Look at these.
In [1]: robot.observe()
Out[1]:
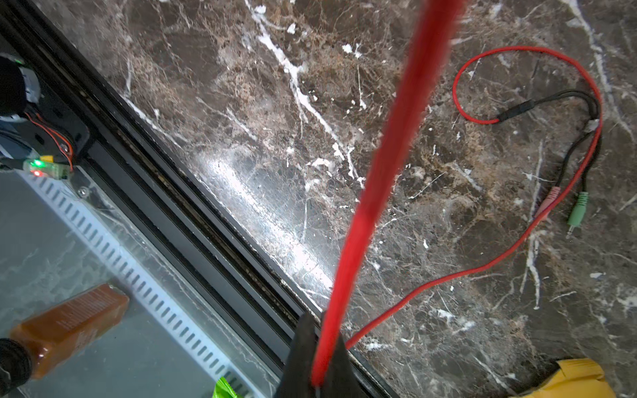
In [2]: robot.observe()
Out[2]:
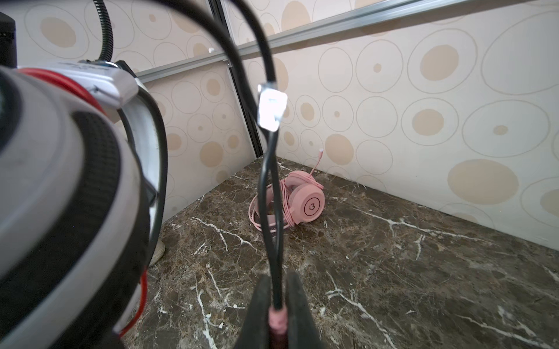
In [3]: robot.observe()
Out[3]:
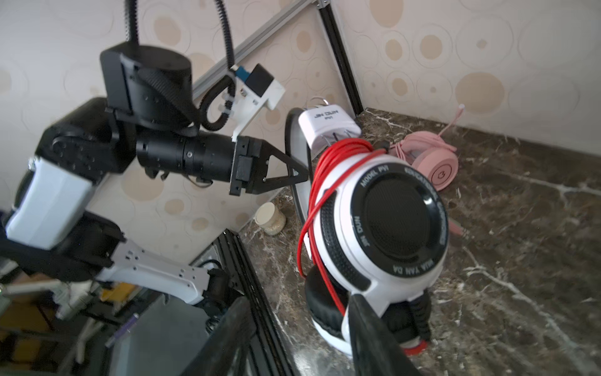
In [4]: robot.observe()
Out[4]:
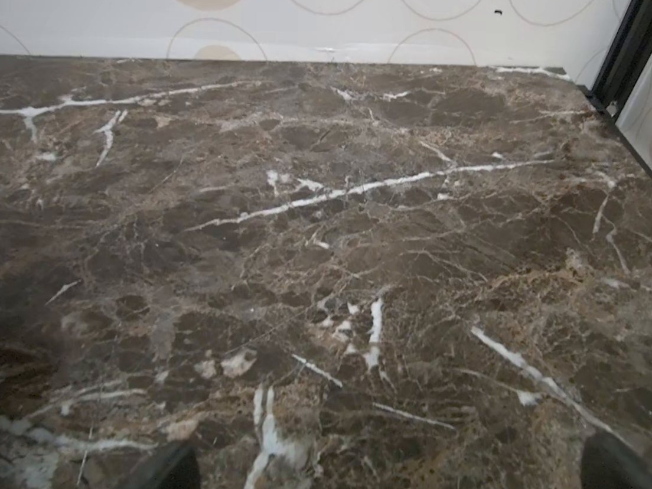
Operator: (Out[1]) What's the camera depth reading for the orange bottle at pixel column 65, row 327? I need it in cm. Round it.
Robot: 23cm
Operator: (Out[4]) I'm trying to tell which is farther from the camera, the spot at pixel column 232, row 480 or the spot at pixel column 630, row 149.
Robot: The spot at pixel column 630, row 149
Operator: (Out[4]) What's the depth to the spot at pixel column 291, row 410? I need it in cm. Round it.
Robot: 19cm
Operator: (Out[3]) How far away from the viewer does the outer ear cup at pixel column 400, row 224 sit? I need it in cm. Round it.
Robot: 13cm
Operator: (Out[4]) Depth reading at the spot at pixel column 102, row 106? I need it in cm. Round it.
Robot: 37cm
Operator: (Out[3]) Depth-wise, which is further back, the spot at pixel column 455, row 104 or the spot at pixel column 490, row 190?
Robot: The spot at pixel column 455, row 104
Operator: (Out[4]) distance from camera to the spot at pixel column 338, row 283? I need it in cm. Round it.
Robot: 24cm
